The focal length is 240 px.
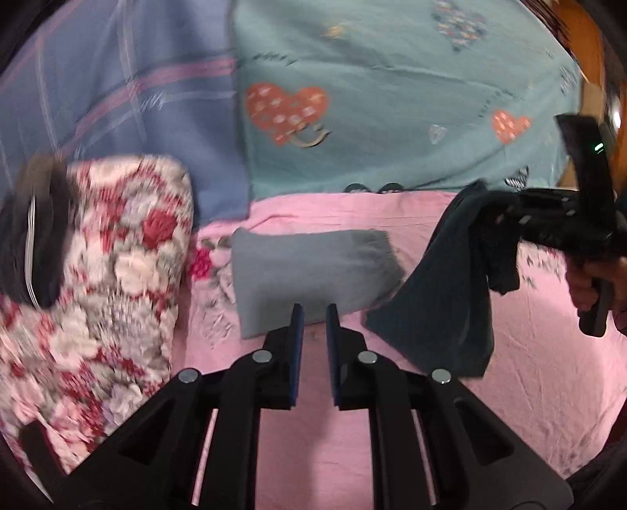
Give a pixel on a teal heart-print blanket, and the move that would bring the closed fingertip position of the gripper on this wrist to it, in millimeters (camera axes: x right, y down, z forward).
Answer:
[392, 98], offset (157, -334, 261)

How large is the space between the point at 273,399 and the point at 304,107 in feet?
1.50

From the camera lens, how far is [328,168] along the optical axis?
1.675 feet

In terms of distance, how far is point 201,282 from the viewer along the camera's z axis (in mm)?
372

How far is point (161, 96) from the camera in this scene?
310 mm

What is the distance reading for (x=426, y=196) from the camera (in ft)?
1.69

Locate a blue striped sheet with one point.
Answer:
[118, 98]

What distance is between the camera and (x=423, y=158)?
19.31 inches

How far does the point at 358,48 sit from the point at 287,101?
170 millimetres

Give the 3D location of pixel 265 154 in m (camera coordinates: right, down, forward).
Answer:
(-0.100, -0.203, 0.478)

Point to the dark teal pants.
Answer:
(439, 298)

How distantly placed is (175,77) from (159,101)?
56 millimetres

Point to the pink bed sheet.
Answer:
[529,373]

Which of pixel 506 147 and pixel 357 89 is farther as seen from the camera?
pixel 506 147

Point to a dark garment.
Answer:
(39,232)

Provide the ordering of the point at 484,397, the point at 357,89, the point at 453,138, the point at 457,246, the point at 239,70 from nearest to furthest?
the point at 457,246 < the point at 484,397 < the point at 239,70 < the point at 357,89 < the point at 453,138

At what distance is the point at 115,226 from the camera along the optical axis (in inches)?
10.06

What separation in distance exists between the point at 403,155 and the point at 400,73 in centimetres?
19.2

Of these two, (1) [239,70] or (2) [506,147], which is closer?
(1) [239,70]

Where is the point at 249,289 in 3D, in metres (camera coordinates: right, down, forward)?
(-0.094, 0.059, 0.347)

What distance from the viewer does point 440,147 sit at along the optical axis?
1.551 ft

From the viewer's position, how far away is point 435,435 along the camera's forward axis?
0.160 ft

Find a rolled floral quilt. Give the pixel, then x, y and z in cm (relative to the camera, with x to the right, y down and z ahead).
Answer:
[118,255], at (-25.8, 0.7, 24.3)
